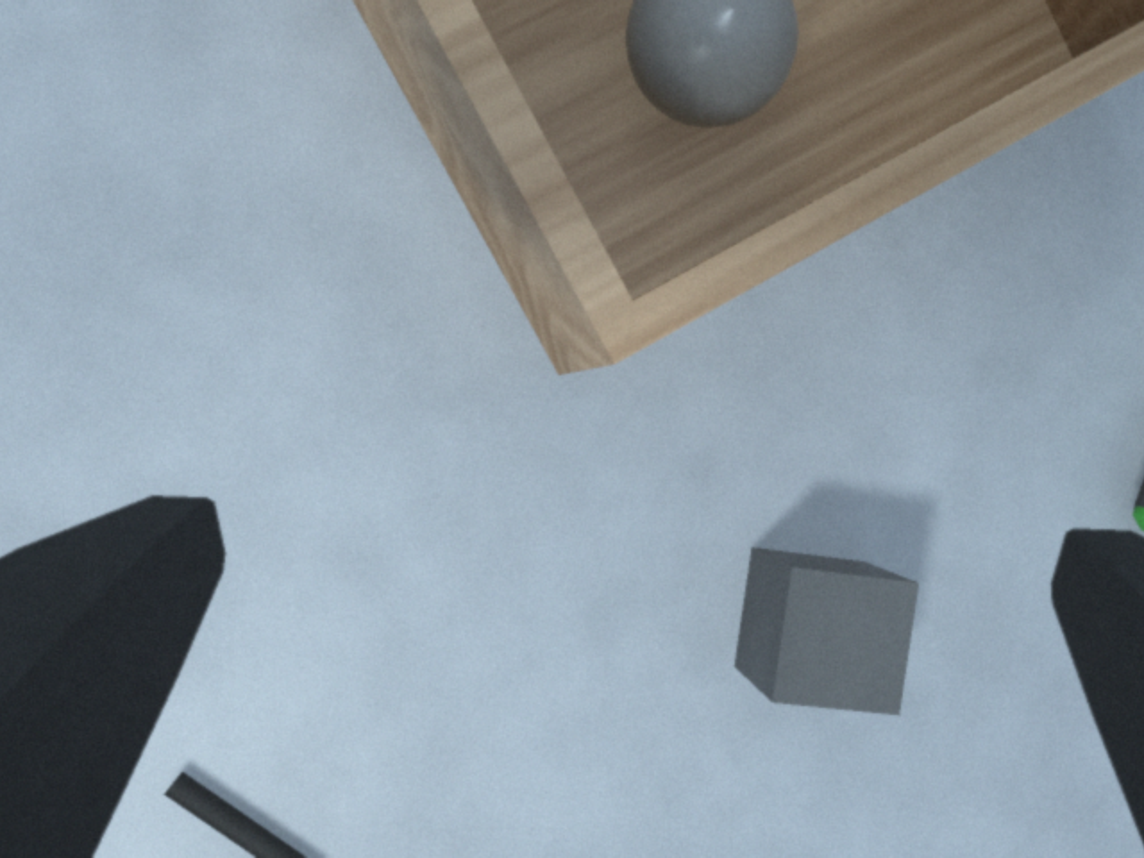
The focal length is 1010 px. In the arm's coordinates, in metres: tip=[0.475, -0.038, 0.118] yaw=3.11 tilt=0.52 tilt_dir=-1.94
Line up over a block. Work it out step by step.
Block: pixel (826, 631)
Where the gripper would land: (533, 463)
Gap right in the picture ≈ 0.066 m
Gap up in the picture ≈ -0.035 m
Picture right, in the arm's axes = (cos(yaw), sin(yaw)) = (cos(3.11), sin(3.11)) = (-1.000, 0.032)
Picture up, in the arm's axes = (-sin(yaw), cos(yaw)) = (-0.032, -1.000)
Move = gap right × picture right + gap up × picture up = 0.066 × (-1.000, 0.032) + (-0.035) × (-0.032, -1.000) = (-0.065, 0.037) m
New position = tip + move = (0.475, -0.038) + (-0.065, 0.037) = (0.410, -0.001) m
Distance to move = √((-0.065)² + 0.037²) = 0.075 m
Lined up to begin with (within 0.02 m)? 0.075 ≥ 0.02, so no
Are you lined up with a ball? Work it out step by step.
Ball: pixel (710, 56)
Where the gripper would land: (533, 463)
Gap right in the picture ≈ 0.032 m
Gap up in the picture ≈ 0.091 m
Picture right, in the arm's axes = (cos(yaw), sin(yaw)) = (cos(3.11), sin(3.11)) = (-1.000, 0.032)
Picture up, in the arm's axes = (-sin(yaw), cos(yaw)) = (-0.032, -1.000)
Move = gap right × picture right + gap up × picture up = 0.032 × (-1.000, 0.032) + 0.091 × (-0.032, -1.000) = (-0.035, -0.090) m
New position = tip + move = (0.475, -0.038) + (-0.035, -0.090) = (0.440, -0.128) m
Distance to move = √((-0.035)² + (-0.090)²) = 0.097 m
Lined up (within 0.02 m)? 0.097 ≥ 0.02, so no
